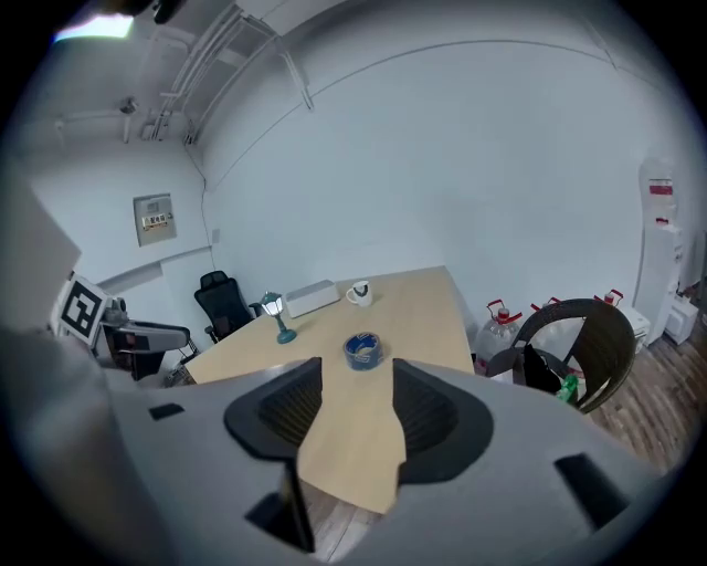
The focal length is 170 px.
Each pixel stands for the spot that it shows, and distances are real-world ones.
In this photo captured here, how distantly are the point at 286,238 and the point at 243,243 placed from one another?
0.655 meters

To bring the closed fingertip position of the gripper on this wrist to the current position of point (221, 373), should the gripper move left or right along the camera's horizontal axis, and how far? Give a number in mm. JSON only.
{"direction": "left", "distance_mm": 445}

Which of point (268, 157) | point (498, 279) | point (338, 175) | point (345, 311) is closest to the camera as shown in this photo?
point (345, 311)

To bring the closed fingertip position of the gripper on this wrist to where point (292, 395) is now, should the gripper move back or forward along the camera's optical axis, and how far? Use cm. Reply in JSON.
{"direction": "back", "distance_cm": 3.3}

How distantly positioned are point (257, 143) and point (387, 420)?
1865 mm

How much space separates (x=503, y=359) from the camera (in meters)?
0.557

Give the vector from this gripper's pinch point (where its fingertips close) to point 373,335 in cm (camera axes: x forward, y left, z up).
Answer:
(29.1, -5.3, -8.9)

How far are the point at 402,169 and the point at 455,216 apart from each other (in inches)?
14.93

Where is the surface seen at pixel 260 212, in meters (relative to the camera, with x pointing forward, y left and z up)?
(1.299, 0.837, 0.573)

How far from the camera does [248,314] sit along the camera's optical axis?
1.845 m

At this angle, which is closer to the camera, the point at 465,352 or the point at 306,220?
the point at 465,352

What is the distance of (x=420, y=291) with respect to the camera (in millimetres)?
672

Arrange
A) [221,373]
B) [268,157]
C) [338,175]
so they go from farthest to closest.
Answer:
[268,157], [338,175], [221,373]

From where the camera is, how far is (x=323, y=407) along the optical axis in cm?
27.4

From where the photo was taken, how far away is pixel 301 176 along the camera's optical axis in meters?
1.042

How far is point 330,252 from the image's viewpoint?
1152mm

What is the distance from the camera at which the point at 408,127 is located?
27.61 inches

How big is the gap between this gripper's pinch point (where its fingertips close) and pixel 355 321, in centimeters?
48.7

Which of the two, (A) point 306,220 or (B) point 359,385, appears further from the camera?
(A) point 306,220

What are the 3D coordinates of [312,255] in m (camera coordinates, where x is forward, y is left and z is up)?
(1.229, 0.326, 0.166)

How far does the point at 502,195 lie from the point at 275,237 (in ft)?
5.182

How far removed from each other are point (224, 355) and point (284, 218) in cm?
103.4

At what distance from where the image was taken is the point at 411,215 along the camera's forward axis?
2.840 ft

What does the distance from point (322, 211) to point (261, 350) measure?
90.3cm

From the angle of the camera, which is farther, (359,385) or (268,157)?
(268,157)

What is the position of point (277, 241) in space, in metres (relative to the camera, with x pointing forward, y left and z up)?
(1.318, 0.654, 0.308)

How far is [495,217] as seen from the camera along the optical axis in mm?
689
